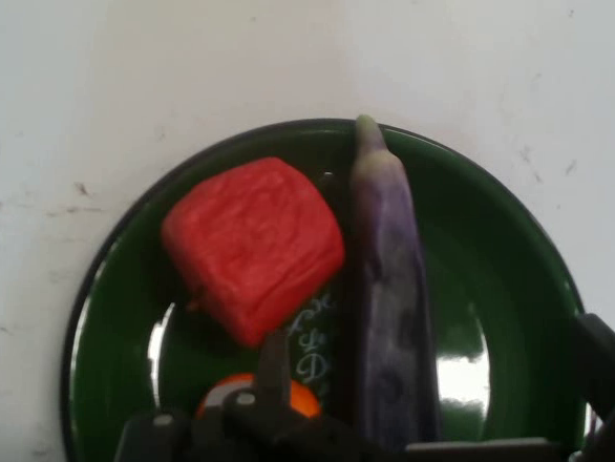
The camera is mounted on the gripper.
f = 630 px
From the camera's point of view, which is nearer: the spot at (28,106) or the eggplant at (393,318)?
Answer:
The eggplant at (393,318)
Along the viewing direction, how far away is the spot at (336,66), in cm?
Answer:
32.9 centimetres
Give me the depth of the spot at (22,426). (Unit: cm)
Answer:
27.1 centimetres
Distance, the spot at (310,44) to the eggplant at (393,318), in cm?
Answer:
15.4 centimetres
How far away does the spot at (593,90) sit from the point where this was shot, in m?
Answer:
0.335 metres
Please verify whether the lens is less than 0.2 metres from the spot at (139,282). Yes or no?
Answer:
No
